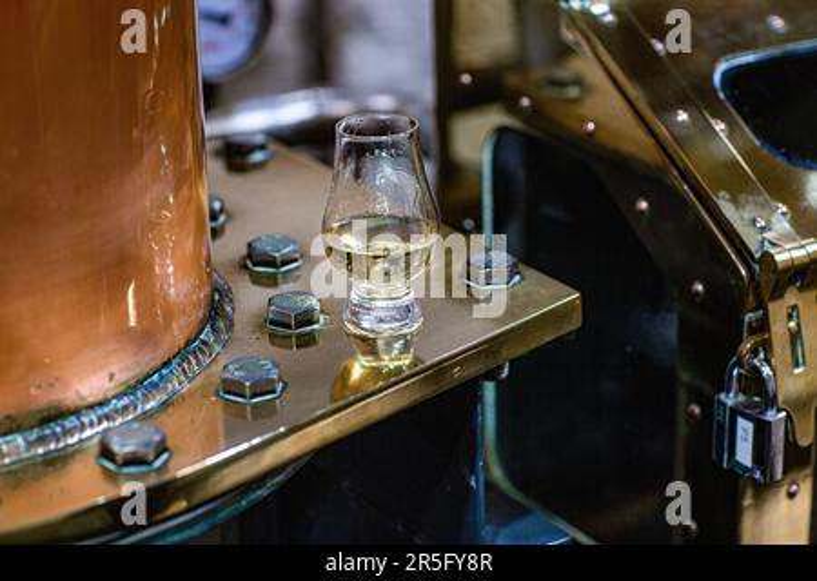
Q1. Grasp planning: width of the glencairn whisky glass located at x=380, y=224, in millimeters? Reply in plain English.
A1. Width-wise, the glencairn whisky glass located at x=380, y=224 comes in at 60 millimeters.

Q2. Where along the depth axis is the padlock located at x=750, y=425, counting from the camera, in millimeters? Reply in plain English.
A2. In this image, the depth of the padlock located at x=750, y=425 is roughly 1170 millimeters.

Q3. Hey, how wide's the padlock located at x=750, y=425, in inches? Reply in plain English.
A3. The real width of the padlock located at x=750, y=425 is roughly 1.5 inches.

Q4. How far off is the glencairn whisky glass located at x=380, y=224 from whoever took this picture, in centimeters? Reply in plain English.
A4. Measured from the camera, the glencairn whisky glass located at x=380, y=224 is 113.0 centimeters away.

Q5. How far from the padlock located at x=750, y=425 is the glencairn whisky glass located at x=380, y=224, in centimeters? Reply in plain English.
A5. The real-world distance between the glencairn whisky glass located at x=380, y=224 and the padlock located at x=750, y=425 is approximately 23.9 centimeters.

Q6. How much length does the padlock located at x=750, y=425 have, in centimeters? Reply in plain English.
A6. Taking its longest dimension, the padlock located at x=750, y=425 measures about 7.0 centimeters.

